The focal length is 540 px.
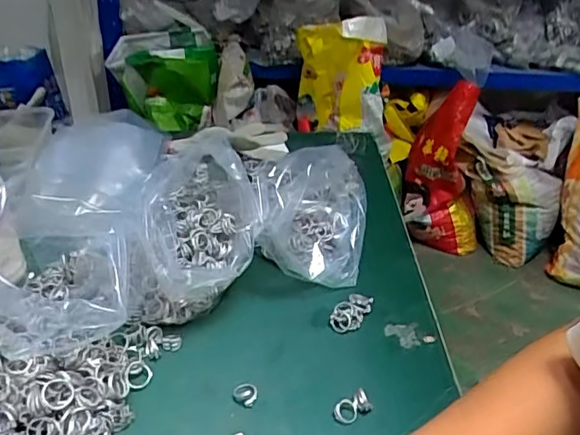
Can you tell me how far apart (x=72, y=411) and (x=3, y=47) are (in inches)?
79.87

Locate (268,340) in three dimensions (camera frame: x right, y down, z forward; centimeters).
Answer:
(-2.1, 11.6, 50.9)

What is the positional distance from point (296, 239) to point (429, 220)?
1417mm

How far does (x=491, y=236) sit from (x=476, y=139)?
0.420 m

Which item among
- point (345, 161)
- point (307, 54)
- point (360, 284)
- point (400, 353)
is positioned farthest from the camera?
point (307, 54)

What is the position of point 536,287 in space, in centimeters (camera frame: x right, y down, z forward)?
(82.3, 23.4, 178.6)

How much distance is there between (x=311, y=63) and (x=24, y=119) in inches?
41.71

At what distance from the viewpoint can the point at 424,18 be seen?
6.107ft

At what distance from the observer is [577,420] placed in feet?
1.160

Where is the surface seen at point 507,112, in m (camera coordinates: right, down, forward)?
(0.857, -0.411, 2.107)

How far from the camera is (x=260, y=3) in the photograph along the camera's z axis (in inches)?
78.22

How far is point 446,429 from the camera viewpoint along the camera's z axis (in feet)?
1.095

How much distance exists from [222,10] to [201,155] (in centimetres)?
135.7

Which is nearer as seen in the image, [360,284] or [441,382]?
[441,382]

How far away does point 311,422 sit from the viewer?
16.90 inches

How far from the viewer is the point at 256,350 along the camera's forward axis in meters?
0.496

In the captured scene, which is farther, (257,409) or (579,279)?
(579,279)

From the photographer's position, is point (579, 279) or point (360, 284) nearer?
point (360, 284)

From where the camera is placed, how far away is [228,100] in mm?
1751

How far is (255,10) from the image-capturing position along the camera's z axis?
2023 millimetres

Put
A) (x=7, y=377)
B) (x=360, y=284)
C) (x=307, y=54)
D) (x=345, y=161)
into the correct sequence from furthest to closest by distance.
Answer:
(x=307, y=54) > (x=345, y=161) > (x=360, y=284) > (x=7, y=377)

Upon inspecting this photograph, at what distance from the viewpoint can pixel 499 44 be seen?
187.1 centimetres

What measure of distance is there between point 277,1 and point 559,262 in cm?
127.1
